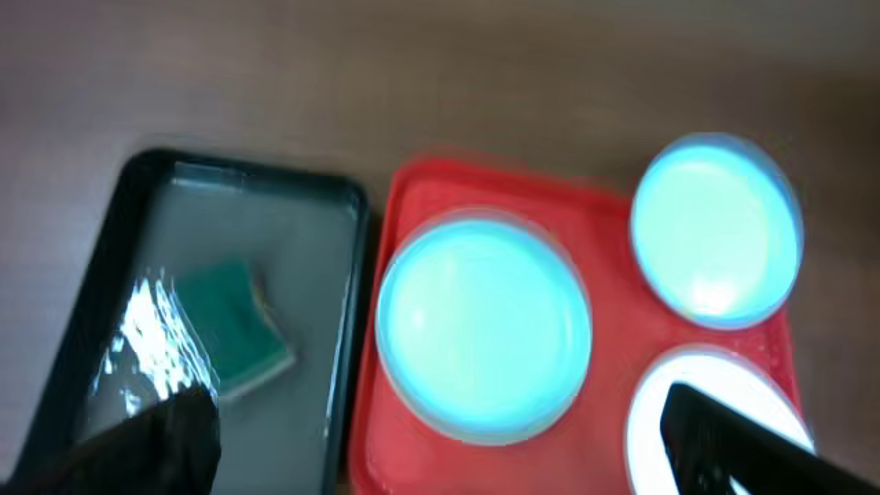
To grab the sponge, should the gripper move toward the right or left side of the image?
left
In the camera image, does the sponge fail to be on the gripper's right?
yes
